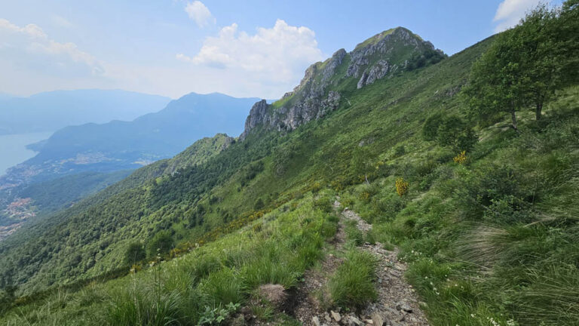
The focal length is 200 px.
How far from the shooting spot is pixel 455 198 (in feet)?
19.8

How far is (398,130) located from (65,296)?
5702cm

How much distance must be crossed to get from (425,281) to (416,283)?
20 centimetres

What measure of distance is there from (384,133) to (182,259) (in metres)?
57.8

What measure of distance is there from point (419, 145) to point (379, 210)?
88.2 feet

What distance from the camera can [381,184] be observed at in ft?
51.9

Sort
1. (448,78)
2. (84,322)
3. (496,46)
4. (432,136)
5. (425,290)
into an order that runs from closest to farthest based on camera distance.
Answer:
1. (84,322)
2. (425,290)
3. (496,46)
4. (432,136)
5. (448,78)

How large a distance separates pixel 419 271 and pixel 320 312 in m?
2.54

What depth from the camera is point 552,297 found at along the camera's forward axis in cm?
245

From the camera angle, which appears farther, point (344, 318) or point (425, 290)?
point (425, 290)

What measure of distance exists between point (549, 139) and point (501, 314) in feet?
28.2

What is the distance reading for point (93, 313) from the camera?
8.27ft

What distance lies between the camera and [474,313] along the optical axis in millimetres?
2748

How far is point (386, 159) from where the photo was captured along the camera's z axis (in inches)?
1227

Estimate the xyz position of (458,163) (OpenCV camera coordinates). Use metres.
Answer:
(10.19, 0.02, 11.85)

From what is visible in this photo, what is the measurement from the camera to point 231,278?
334 centimetres

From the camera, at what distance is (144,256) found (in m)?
49.2

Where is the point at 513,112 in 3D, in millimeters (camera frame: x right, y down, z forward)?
(14422, -3235, 12695)

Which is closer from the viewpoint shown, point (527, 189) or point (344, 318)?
point (344, 318)

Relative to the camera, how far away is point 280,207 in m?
21.9

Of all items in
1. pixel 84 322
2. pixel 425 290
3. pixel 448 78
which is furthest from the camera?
pixel 448 78

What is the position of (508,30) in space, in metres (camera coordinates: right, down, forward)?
(14.23, -8.59, 12.78)
